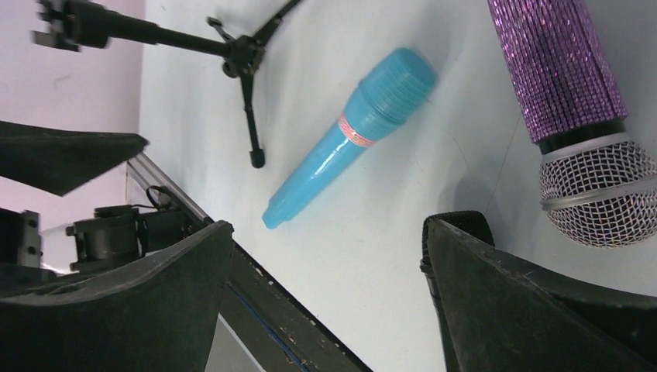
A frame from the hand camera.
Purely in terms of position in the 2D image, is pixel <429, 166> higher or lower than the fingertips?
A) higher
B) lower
A
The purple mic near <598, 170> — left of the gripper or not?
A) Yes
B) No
B
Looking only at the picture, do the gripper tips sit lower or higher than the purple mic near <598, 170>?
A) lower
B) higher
A
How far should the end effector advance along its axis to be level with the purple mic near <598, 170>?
1.8 cm
